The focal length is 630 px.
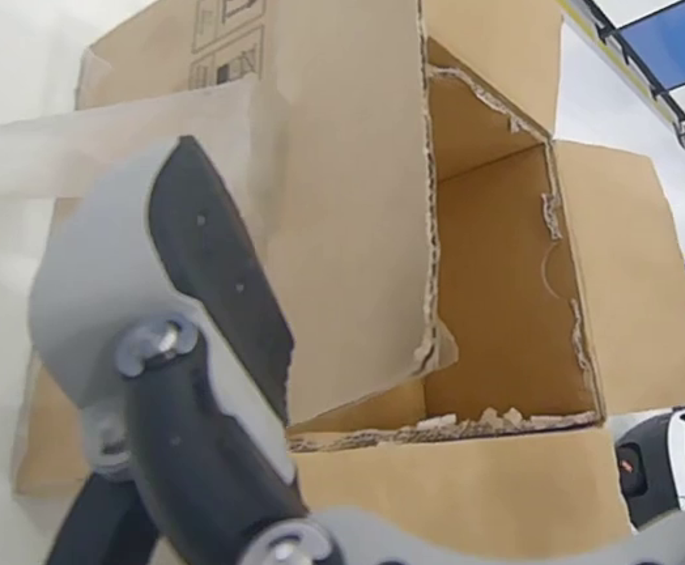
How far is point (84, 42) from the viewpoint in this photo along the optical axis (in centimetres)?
39.6

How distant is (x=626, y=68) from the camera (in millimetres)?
3978

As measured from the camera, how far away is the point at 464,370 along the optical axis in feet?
1.588

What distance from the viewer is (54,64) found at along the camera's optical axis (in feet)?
1.249

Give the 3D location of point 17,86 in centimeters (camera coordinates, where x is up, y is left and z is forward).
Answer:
(10.4, 17.0, 36.5)

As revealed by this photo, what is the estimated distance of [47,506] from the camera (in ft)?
1.122

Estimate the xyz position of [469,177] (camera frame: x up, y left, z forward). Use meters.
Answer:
(0.084, -0.101, 0.502)

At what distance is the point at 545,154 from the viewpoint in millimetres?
455

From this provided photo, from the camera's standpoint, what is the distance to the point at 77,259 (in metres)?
0.098

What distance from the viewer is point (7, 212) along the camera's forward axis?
35.2cm

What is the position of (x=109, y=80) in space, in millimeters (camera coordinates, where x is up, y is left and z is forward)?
(111, 127, 368)

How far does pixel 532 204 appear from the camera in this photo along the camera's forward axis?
1.498ft

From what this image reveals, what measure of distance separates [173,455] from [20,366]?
11.40 inches
